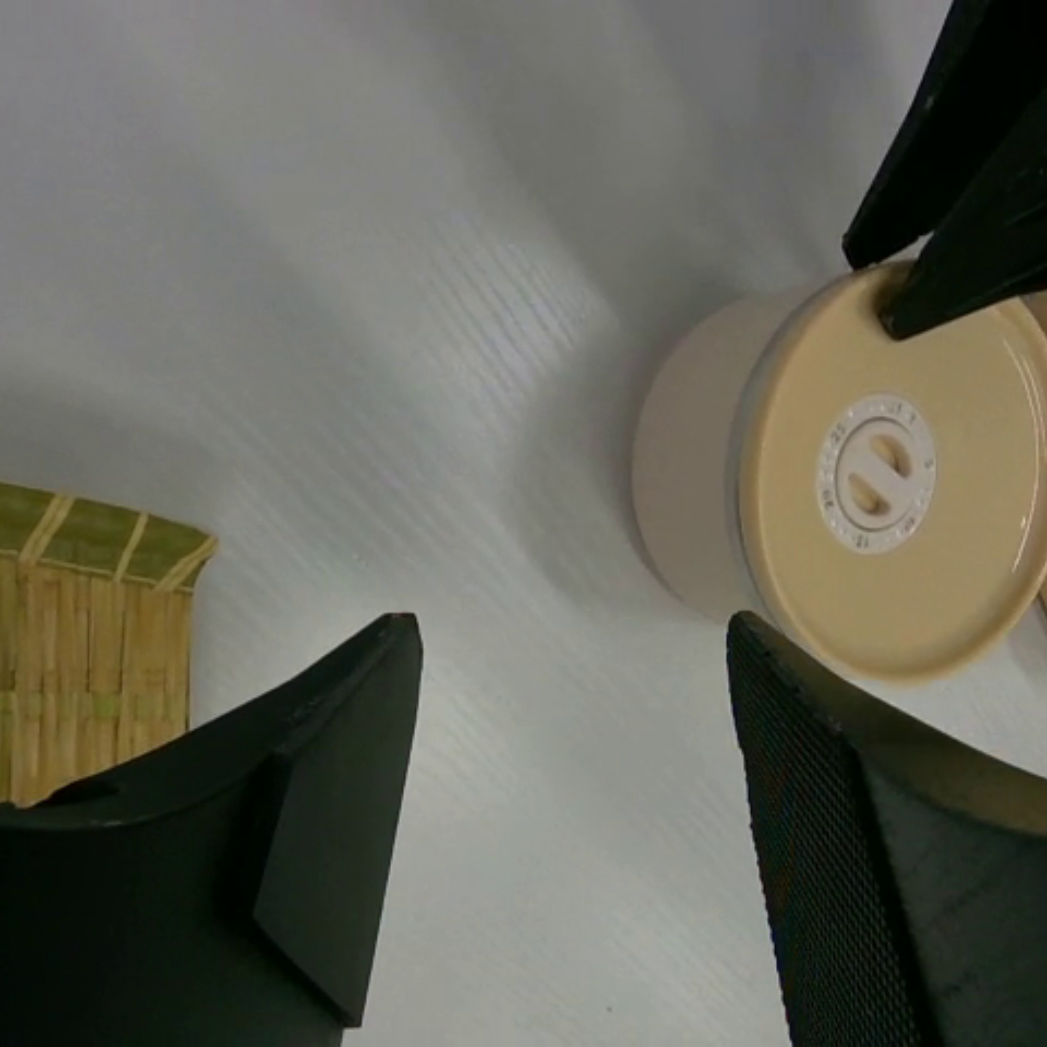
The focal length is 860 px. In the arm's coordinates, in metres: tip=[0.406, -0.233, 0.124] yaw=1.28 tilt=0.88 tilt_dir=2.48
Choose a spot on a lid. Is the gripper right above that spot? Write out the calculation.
Lid: at (906, 467)
Going straight down, the gripper lands at: (423, 569)
Error right in the picture ≈ 0.116 m
Error up in the picture ≈ 0.028 m
Picture right, in the arm's axes = (cos(yaw), sin(yaw)) = (cos(1.28), sin(1.28)) = (0.287, 0.958)
Picture up, in the arm's axes = (-sin(yaw), cos(yaw)) = (-0.958, 0.287)
Move = error right × picture right + error up × picture up = 0.116 × (0.287, 0.958) + 0.028 × (-0.958, 0.287) = (0.006, 0.119) m
Target = tip + move = (0.406, -0.233) + (0.006, 0.119) = (0.412, -0.114) m
Length of the move = √(0.006² + 0.119²) = 0.119 m
Lined up (within 0.02 m)? 0.119 ≥ 0.02, so no
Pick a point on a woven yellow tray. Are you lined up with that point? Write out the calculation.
Woven yellow tray: at (22, 616)
Going straight down, the gripper lands at: (423, 569)
Error right in the picture ≈ -0.096 m
Error up in the picture ≈ -0.003 m
Picture right, in the arm's axes = (cos(yaw), sin(yaw)) = (cos(1.28), sin(1.28)) = (0.287, 0.958)
Picture up, in the arm's axes = (-sin(yaw), cos(yaw)) = (-0.958, 0.287)
Move = error right × picture right + error up × picture up = -0.096 × (0.287, 0.958) + (-0.003) × (-0.958, 0.287) = (-0.025, -0.093) m
Target = tip + move = (0.406, -0.233) + (-0.025, -0.093) = (0.381, -0.326) m
Length of the move = √((-0.025)² + (-0.093)²) = 0.096 m
Lined up (within 0.02 m)? 0.096 ≥ 0.02, so no
